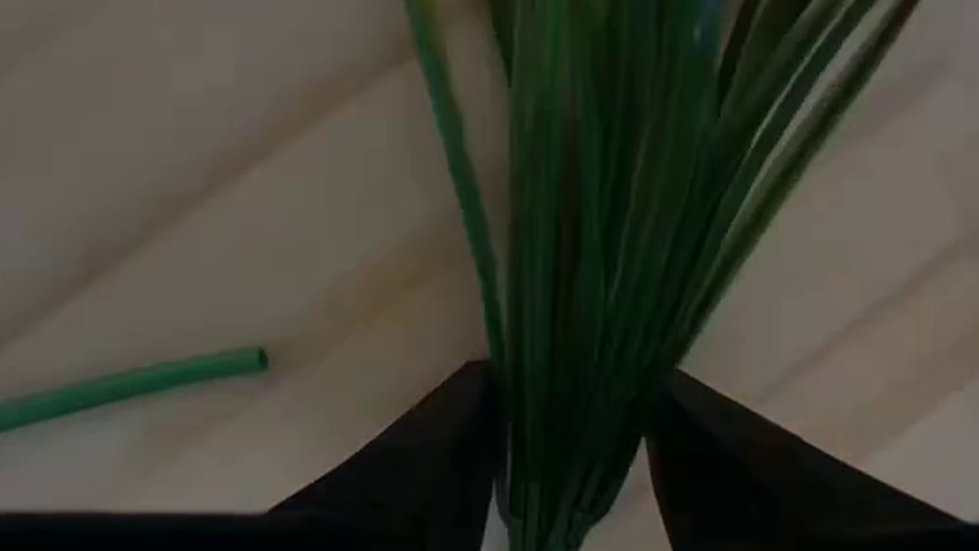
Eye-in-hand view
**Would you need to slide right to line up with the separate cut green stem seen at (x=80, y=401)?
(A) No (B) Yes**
(A)

